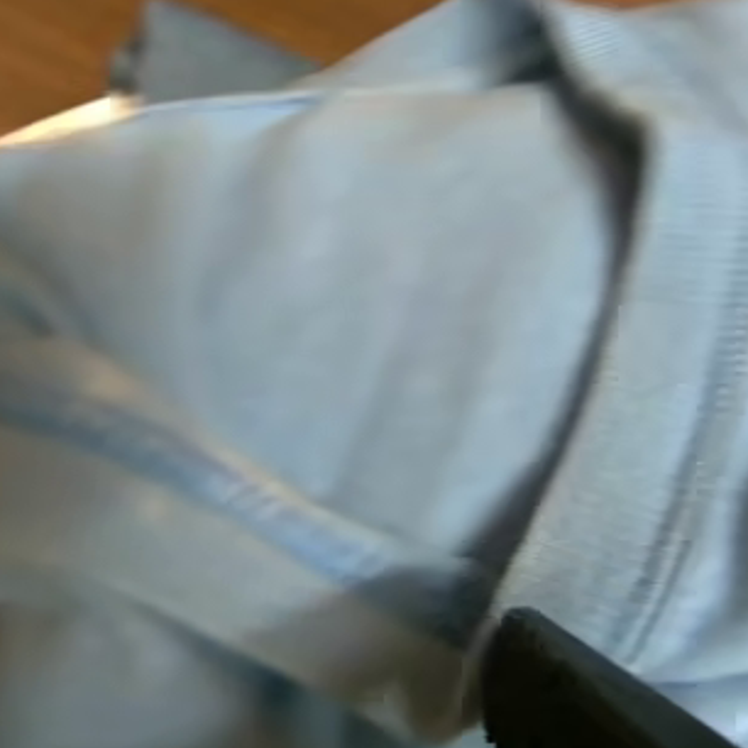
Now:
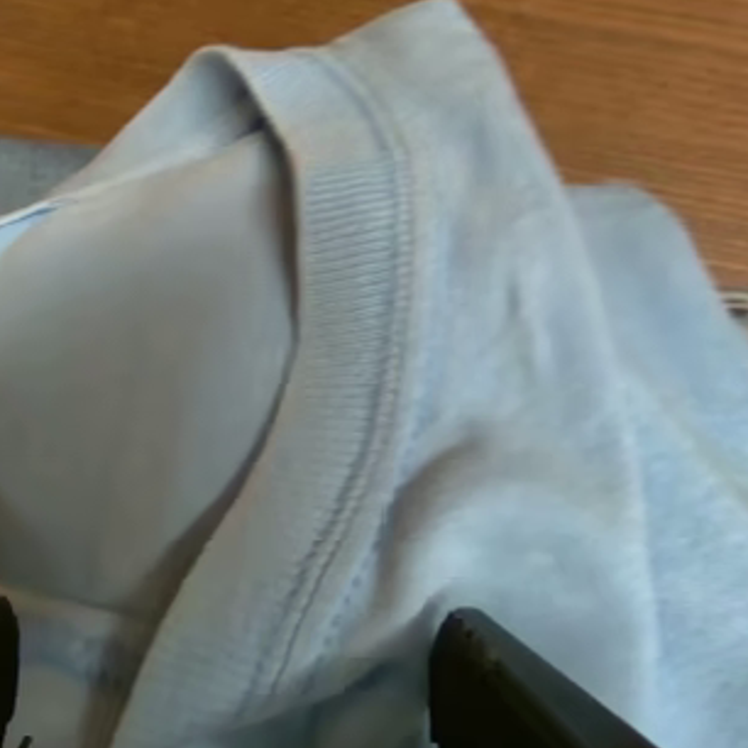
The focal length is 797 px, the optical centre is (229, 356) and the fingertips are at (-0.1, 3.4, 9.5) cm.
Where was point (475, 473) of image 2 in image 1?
out of view
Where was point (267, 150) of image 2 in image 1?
[559, 99]
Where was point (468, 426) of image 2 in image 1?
out of view
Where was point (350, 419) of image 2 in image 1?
[692, 395]
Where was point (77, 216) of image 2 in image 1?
[349, 115]
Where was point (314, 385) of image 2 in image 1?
[649, 351]
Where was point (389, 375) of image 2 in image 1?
[738, 357]
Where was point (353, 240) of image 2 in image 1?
[703, 212]
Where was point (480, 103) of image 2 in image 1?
out of view
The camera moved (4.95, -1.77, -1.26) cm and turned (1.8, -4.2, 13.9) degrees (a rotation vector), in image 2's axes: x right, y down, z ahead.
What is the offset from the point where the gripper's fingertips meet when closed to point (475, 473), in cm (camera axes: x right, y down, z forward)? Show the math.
Same point in image 1: out of view, so can't triangulate
Estimated depth ~ 10.2 cm
Right of the camera = (x - centre x) * depth / focal length = (475 - 229) * 10.2 / 797 = 3.1 cm
Down from the camera = (y - centre y) * depth / focal length = (473 - 356) * 10.2 / 797 = 1.5 cm
Offset = (right, down, depth) - fingertips = (3.1, 1.5, 10.2) - (-0.1, 3.4, 9.5) = (3.2, -1.9, 0.7) cm
Between the fingers? maybe
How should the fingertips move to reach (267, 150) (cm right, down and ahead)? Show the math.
Same point in image 1: (559, 99)
Lens distortion: small
Without the rotation = (559, 99) rotated by (-1.8, 4.2, -13.9) degrees = (554, 39)
Disparity in x = 554 - 267 = 287 px
Pixels from centre = 554 - 229 = 325 px
Depth = (focal length * move right - pixels from centre * move ahead) / disparity = (797 * 4.95 - 325 * (-1.26)) / 287 = (3945.15 - (-409.5)) / 287 = 4354.65 / 287 = 15.2 cm
Right of the camera = (x - centre x) * depth / focal length = (267 - 229) * 15.2 / 797 = 0.7 cm
Down from the camera = (y - centre y) * depth / focal length = (150 - 356) * 15.2 / 797 = -3.9 cm
Offset = (right, down, depth) - fingertips = (0.7, -3.9, 15.2) - (-0.1, 3.4, 9.5) = (0.8, -7.3, 5.7) cm
Between the fingers? no
